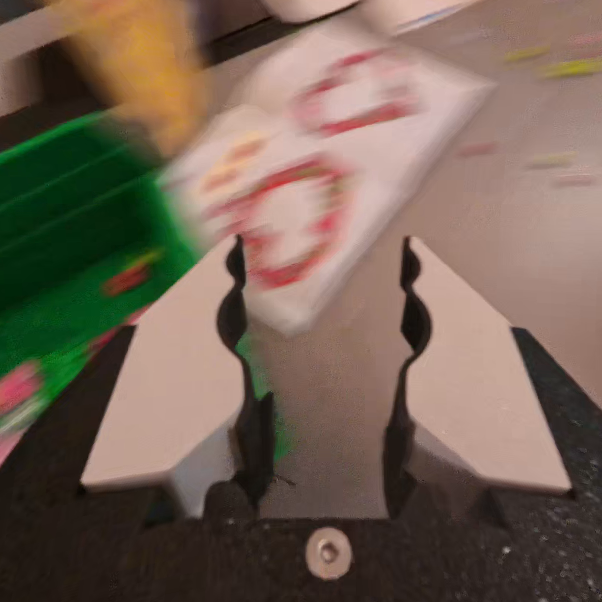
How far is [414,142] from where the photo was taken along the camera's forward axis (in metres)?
0.295

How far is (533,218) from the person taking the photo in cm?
26.8

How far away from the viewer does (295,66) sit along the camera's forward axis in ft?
1.110

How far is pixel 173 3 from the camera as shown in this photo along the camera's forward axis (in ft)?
1.026

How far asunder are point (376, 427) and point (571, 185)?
0.222m

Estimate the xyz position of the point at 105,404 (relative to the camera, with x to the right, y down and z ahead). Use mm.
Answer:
(-35, 18, 76)

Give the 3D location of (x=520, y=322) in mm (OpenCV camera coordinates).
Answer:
(143, 13, 249)

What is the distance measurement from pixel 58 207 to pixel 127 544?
10.29 inches

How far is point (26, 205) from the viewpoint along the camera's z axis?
250mm

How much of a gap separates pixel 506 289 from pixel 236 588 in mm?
257

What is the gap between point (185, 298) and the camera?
10.3cm

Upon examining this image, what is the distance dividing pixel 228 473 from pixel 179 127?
315 mm

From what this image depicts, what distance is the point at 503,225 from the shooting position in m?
0.271

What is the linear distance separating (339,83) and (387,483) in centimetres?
30.7

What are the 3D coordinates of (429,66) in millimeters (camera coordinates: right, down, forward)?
(112, -204, 323)

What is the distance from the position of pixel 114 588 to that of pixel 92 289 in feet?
0.954

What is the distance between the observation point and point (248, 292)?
28.3cm

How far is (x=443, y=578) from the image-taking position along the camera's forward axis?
1.91 inches
